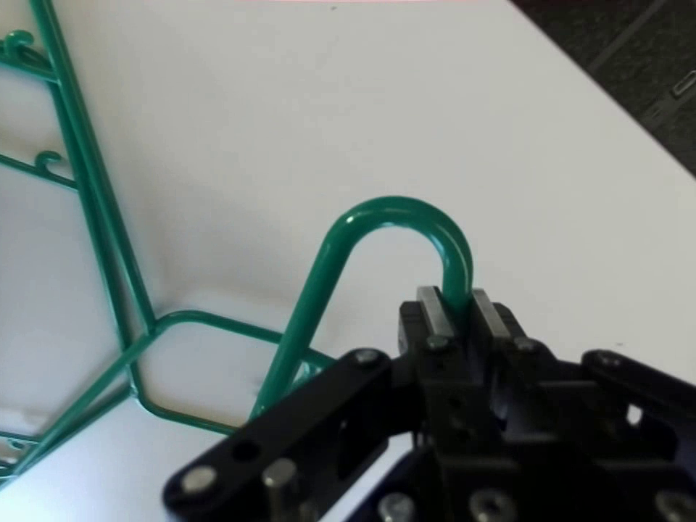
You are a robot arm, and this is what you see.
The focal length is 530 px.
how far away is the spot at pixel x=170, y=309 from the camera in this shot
approximately 33.3 centimeters
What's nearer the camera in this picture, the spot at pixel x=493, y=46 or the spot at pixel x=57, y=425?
the spot at pixel x=493, y=46
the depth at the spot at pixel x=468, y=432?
approximately 9.1 centimeters
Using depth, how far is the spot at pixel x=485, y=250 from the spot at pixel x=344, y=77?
approximately 12.9 centimeters
